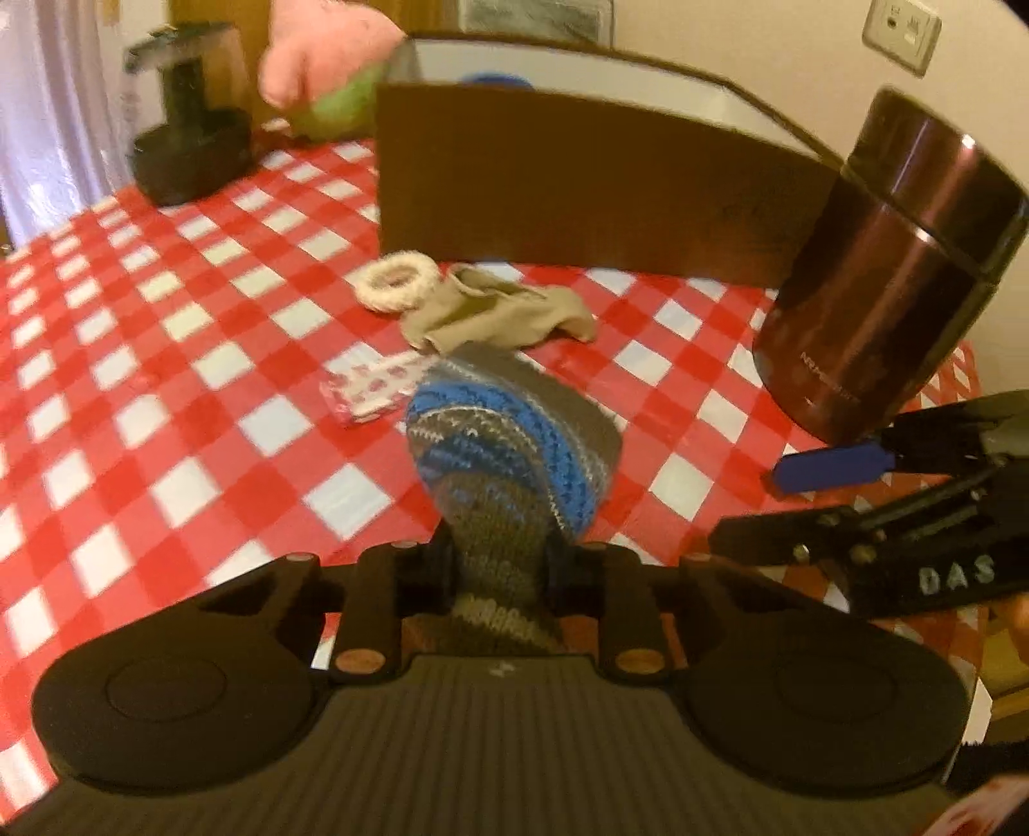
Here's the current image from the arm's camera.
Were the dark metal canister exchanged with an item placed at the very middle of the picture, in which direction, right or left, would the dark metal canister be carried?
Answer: left
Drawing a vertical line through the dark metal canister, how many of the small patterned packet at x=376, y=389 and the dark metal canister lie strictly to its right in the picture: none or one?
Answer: none
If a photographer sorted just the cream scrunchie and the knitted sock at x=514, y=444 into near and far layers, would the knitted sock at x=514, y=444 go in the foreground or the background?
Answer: the foreground
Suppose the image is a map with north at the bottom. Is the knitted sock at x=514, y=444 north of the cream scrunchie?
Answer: yes
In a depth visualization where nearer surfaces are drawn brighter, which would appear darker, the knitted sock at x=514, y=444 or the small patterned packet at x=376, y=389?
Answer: the small patterned packet
